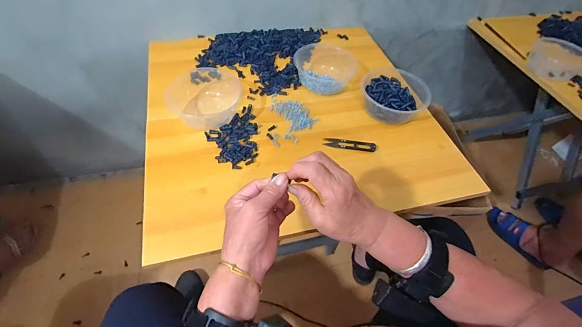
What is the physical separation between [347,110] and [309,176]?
14.28 inches

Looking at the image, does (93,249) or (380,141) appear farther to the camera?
(93,249)

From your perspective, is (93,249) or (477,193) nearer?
(477,193)

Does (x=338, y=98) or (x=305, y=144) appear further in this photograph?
(x=338, y=98)

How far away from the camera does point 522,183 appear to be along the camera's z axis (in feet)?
3.190

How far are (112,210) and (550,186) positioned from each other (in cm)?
147.2

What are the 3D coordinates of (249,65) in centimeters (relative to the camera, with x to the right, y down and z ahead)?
(-9.7, -22.6, 69.2)

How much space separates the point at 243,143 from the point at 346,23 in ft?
1.601

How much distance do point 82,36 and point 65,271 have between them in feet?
2.094

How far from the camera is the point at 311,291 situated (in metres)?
0.842

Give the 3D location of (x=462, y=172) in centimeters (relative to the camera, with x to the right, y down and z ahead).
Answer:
(31.0, 1.6, 53.9)

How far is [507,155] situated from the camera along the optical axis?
1.149 meters

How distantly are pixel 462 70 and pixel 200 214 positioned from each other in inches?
39.56

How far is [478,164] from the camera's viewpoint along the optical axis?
3.763ft

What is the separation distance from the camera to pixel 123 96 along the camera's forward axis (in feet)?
2.714

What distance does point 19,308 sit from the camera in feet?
2.564

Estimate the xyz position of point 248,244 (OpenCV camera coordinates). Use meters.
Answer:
(-0.041, 0.079, 0.292)

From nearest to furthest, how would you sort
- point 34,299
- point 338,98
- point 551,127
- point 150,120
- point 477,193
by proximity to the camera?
point 477,193 → point 150,120 → point 338,98 → point 34,299 → point 551,127

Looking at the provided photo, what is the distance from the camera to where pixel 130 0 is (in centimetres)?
68.1

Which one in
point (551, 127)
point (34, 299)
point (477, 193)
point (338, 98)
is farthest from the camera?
point (551, 127)

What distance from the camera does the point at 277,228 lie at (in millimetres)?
352

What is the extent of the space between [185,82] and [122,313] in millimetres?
447

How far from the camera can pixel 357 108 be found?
0.632m
